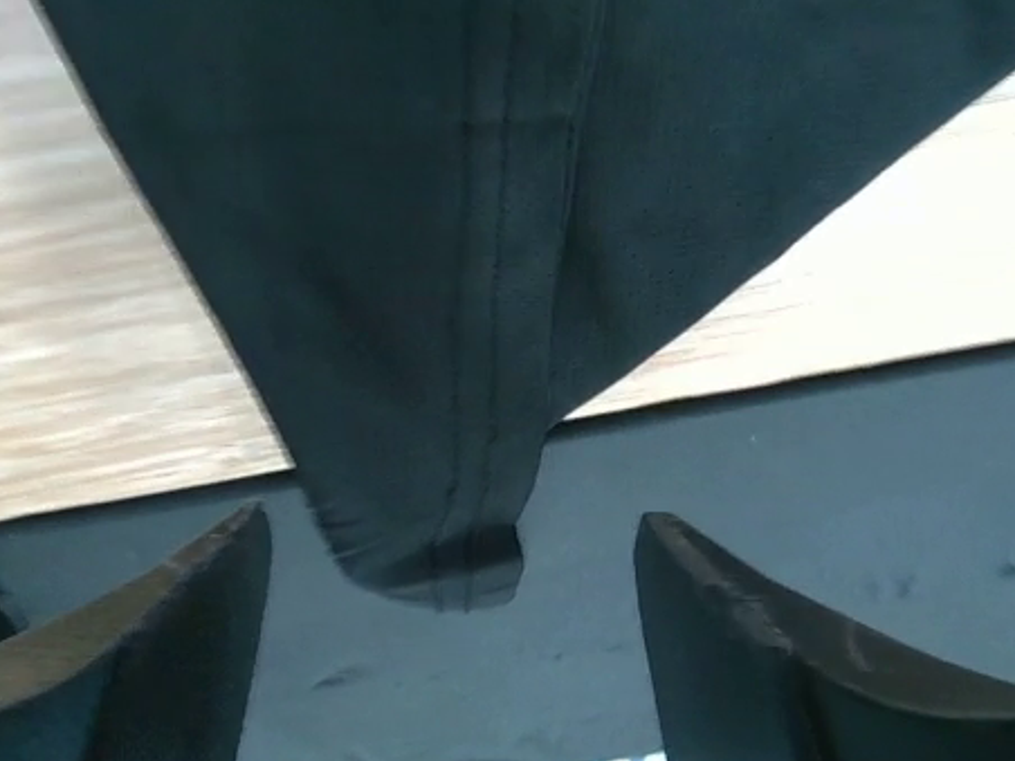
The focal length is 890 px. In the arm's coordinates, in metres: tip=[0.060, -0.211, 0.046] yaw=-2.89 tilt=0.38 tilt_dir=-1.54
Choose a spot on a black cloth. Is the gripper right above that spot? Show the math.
Black cloth: at (459, 140)
Where the gripper would land: (444, 427)
Gap right in the image ≈ 0.004 m
Gap up in the image ≈ 0.058 m
Image right, in the arm's axes = (cos(yaw), sin(yaw)) = (cos(-2.89), sin(-2.89)) = (-0.969, -0.249)
Image up, in the arm's axes = (-sin(yaw), cos(yaw)) = (0.249, -0.969)
Move = gap right · image right + gap up · image up = 0.004 · (-0.969, -0.249) + 0.058 · (0.249, -0.969) = (0.011, -0.057) m
Target = tip + move = (0.060, -0.211) + (0.011, -0.057) = (0.071, -0.268) m
Length of the move = √(0.011² + (-0.057)²) = 0.058 m
Lined up (within 0.02 m)? 0.058 ≥ 0.02, so no
